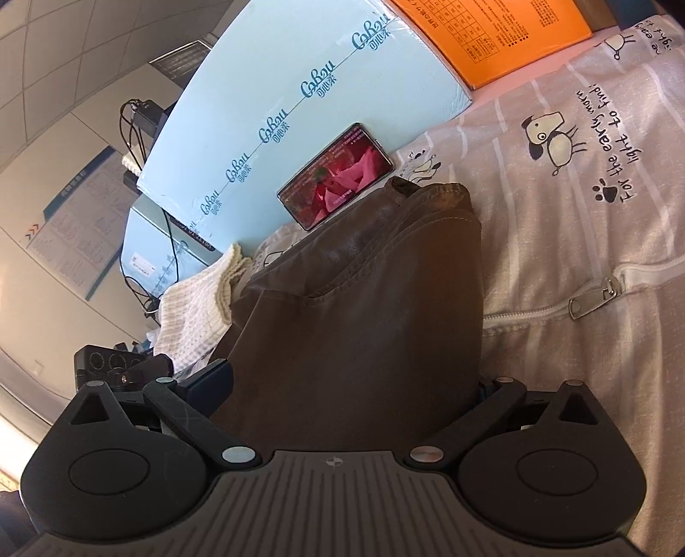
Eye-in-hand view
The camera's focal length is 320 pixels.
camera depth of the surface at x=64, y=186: 71.7in
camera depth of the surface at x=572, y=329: 4.0in
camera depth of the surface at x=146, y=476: 1.8in
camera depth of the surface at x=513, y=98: 9.4in
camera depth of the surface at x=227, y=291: 19.0in
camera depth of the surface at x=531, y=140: 6.5in
